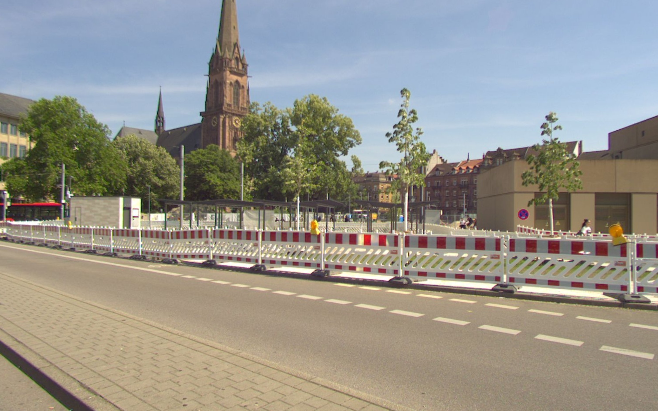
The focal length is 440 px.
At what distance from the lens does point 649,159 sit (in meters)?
22.5

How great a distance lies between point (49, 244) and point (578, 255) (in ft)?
78.2

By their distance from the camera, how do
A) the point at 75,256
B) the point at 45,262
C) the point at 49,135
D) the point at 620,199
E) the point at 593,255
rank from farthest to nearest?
1. the point at 49,135
2. the point at 620,199
3. the point at 75,256
4. the point at 45,262
5. the point at 593,255

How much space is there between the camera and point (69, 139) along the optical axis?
229ft

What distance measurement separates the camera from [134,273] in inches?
469

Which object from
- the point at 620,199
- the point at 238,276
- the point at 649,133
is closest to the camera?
the point at 238,276

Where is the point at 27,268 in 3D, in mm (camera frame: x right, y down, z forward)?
(-8736, 1777, 12764)

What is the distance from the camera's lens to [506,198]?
2480 cm

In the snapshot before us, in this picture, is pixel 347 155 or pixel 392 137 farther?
pixel 347 155

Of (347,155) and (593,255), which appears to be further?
(347,155)

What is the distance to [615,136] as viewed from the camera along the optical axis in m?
30.5

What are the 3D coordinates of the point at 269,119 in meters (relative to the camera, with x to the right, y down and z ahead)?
(-9.82, -13.84, 72.82)

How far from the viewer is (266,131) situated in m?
72.7

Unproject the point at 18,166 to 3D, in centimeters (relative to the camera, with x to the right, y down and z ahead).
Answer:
(-4812, -589, 6807)

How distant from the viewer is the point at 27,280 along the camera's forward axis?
1013cm

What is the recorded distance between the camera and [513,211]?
23357 millimetres

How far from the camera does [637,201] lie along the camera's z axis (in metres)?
22.5

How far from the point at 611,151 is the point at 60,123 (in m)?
73.5

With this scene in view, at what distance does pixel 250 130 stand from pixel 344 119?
51.7ft

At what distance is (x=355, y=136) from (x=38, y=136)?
4927 cm

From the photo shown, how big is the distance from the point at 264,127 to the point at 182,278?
61.2 meters

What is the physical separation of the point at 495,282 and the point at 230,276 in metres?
6.62

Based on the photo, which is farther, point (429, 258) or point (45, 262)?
point (429, 258)
